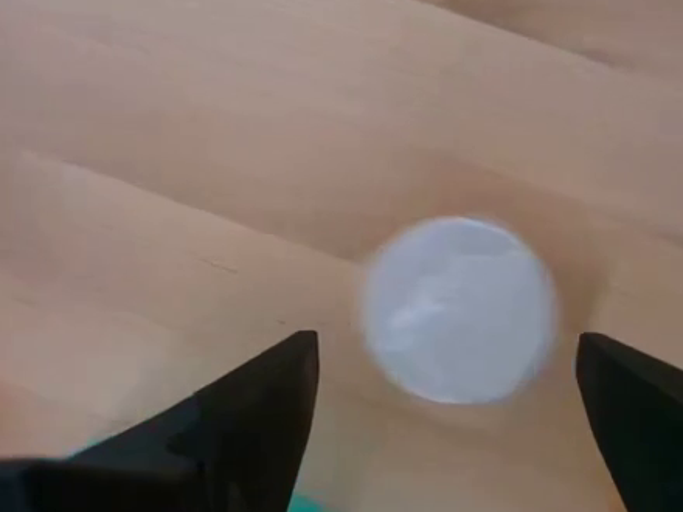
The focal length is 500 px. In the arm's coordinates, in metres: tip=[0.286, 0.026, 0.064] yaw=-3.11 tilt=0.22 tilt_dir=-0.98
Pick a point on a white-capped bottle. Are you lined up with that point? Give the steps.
White-capped bottle: at (458, 309)
Going straight down, the gripper lands at: (458, 330)
Offset right in the image ≈ 0.000 m
Offset up in the image ≈ 0.005 m
Image right, in the arm's axes = (cos(yaw), sin(yaw)) = (cos(-3.11), sin(-3.11)) = (-1.000, -0.032)
Image up, in the arm's axes = (-sin(yaw), cos(yaw)) = (0.032, -1.000)
Move = offset right · image right + offset up · image up = 0.000 · (-1.000, -0.032) + 0.005 · (0.032, -1.000) = (0.000, -0.005) m
Target = tip + move = (0.286, 0.026) + (0.000, -0.005) = (0.286, 0.021) m
Length of the move = √(0.000² + (-0.005)²) = 0.005 m
Lined up (within 0.02 m)? 0.005 < 0.02, so yes
